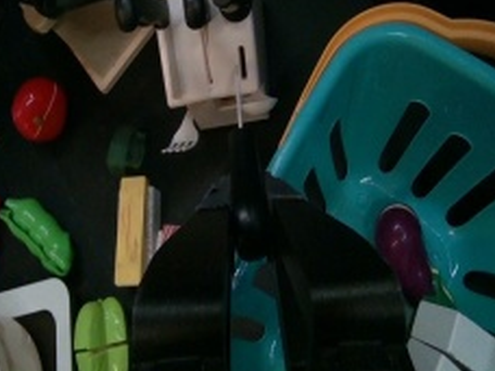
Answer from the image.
Out of the teal basket near (409,157) and the red tomato near (40,109), closest to the camera is the teal basket.
distance from the green pod near (29,233) to the holder near (209,59) is roughly 24 cm
The longest visible dimension of the green pod near (29,233) is 9 cm.
Relative to the camera, the holder near (209,59) sits at a depth of 24 cm.
